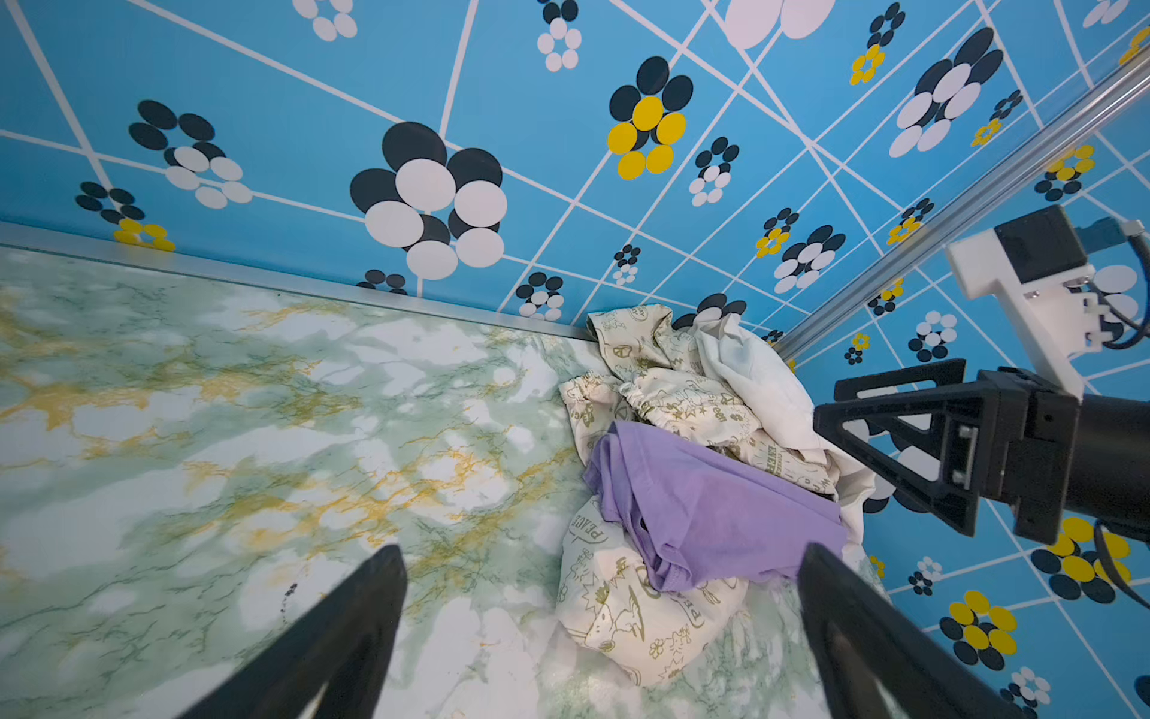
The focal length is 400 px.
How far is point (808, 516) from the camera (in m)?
0.450
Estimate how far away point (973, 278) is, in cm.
21.4
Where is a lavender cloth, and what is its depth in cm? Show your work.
Position in the image: (716, 520)
Endpoints: (679, 590), (734, 460)
Size in the image = sqrt((734 - 679)**2 + (590 - 460)**2) = 141 px
Physical size ~ 14.5 cm
Depth = focal length * physical size / size in the image = 400 * 14.5 / 141 = 41.1 cm
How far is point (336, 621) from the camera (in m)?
0.072
